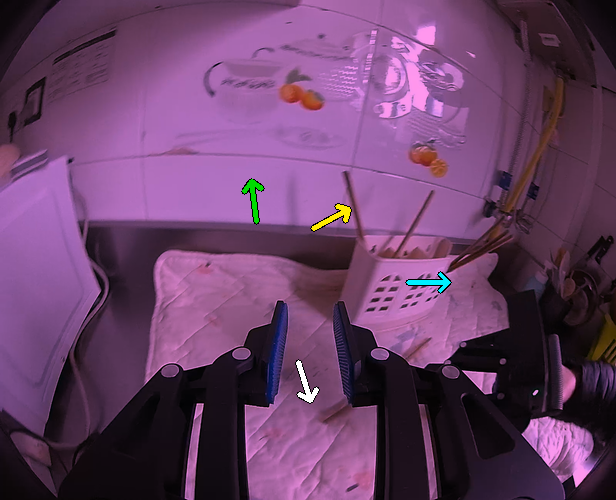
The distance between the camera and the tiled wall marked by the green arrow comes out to 33.5 cm.
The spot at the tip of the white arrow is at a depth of 24.2 cm.
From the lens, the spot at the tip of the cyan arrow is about 48.7 cm away.
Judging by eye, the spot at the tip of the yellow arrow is 39.2 cm from the camera.
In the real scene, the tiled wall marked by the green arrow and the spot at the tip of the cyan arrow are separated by 47.6 cm, point to point.
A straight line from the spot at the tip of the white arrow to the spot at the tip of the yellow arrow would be 29.7 cm long.
